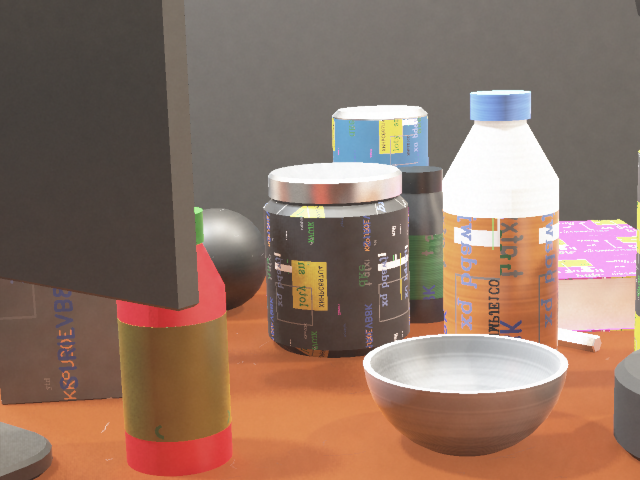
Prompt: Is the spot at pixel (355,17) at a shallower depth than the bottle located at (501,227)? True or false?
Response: False

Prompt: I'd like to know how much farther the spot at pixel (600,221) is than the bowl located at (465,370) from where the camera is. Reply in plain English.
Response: Estimated 0.305m.

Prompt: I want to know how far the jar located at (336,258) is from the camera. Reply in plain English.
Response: I'd estimate 0.627m.

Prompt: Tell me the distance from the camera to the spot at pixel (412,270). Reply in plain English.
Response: I'd estimate 0.704m.

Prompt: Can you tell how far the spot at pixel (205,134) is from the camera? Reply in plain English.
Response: I'd say 1.160m.

